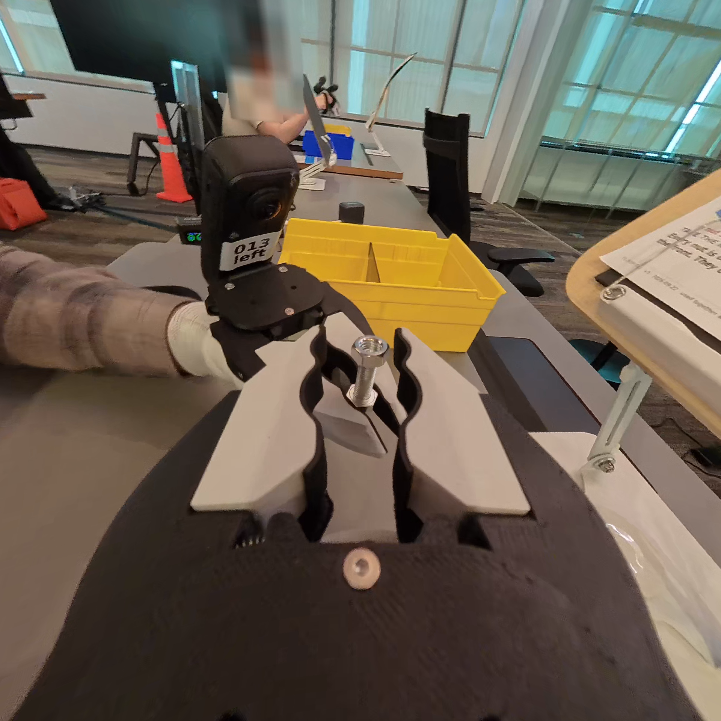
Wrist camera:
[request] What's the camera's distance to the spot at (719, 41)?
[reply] 375.8 centimeters
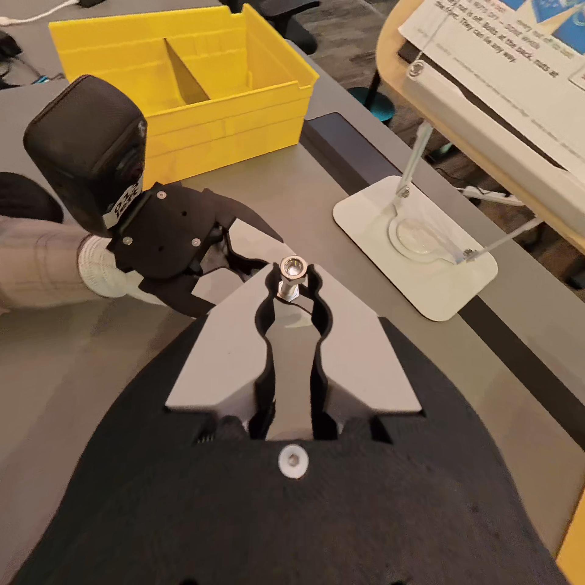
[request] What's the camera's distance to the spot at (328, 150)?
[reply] 43.1 centimeters
